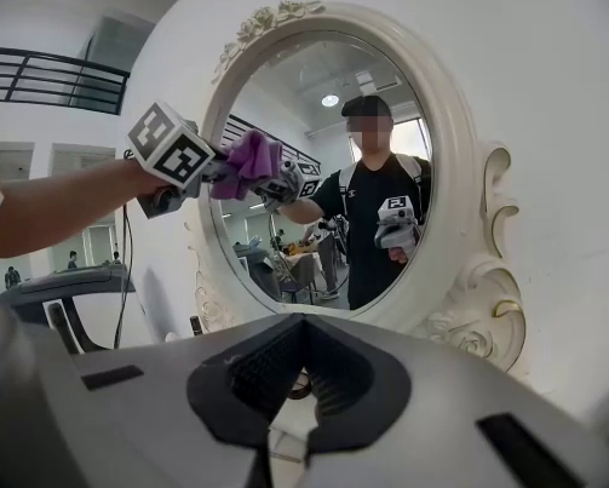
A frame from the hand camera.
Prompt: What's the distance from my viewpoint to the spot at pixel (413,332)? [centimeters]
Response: 20 centimeters

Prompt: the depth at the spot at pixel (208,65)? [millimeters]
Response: 315 millimeters

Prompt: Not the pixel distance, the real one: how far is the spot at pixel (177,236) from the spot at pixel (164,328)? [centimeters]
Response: 60 centimeters

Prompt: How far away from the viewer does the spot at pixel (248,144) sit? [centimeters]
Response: 28 centimeters

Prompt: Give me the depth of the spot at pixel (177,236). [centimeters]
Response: 47 centimeters

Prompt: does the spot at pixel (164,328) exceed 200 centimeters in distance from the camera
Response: no

